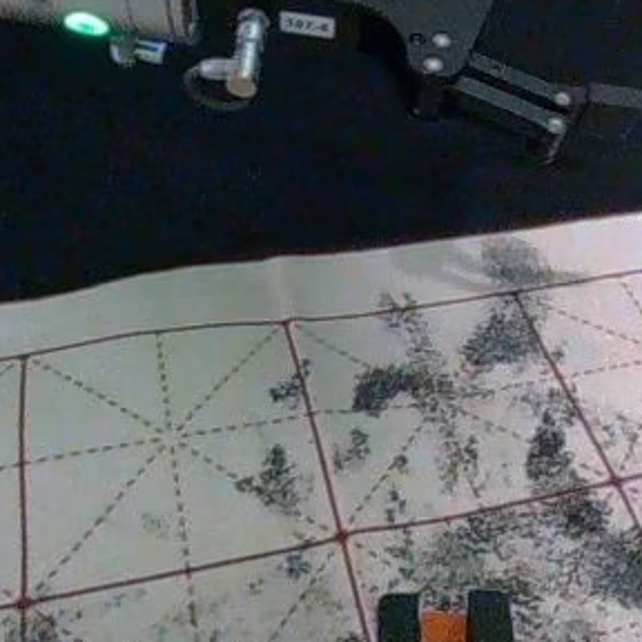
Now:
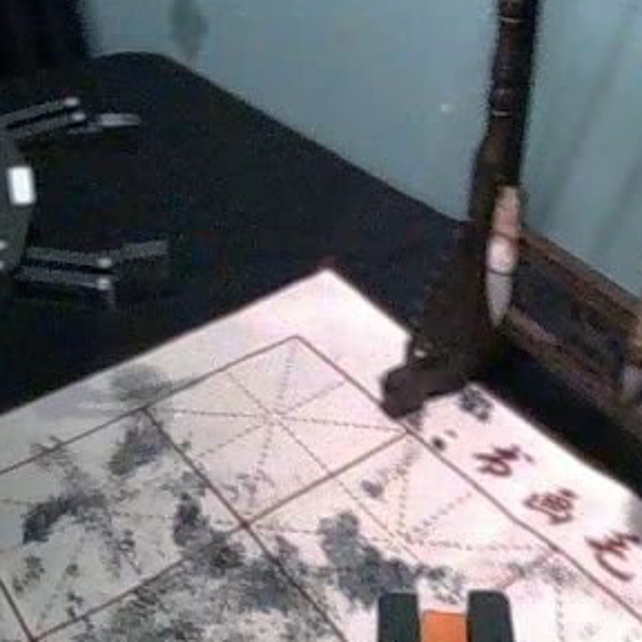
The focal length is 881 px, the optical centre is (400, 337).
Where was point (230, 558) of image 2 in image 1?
[591, 518]
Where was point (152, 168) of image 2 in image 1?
[568, 18]
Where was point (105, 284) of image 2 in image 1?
[557, 126]
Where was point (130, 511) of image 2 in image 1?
[479, 414]
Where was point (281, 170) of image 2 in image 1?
out of view
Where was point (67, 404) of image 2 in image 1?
[430, 261]
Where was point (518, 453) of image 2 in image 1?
out of view
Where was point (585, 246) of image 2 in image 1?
out of view
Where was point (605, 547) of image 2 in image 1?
out of view
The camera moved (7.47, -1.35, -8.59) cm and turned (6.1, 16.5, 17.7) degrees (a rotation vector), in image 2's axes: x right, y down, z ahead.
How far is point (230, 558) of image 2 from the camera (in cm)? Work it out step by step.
Same point in image 1: (591, 518)
Lens distortion: small
Corrected for the turn = (591, 518) rotated by (-6.1, -16.5, -17.7) degrees = (400, 582)
Parallax in x = 400 - 230 = 170 px
Pixels from centre = 400 - 400 = 0 px
Depth = (focal length * move right - pixels from centre * move ahead) / parallax = (881 * 7.47 - 0 * (-8.59)) / 170 = (6581.07 - 0) / 170 = 6581.07 / 170 = 38.7 cm
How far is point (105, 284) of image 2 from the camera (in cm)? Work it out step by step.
Same point in image 1: (557, 126)
Lens distortion: small
Corrected for the turn = (557, 126) rotated by (-6.1, -16.5, -17.7) degrees = (248, 224)
Parallax in x = 248 - 105 = 143 px
Pixels from centre = 248 - 400 = -152 px
Depth = (focal length * move right - pixels from centre * move ahead) / parallax = (881 * 7.47 - (-152) * (-8.59)) / 143 = (6581.07 - 1305.68) / 143 = 5275.39 / 143 = 36.9 cm
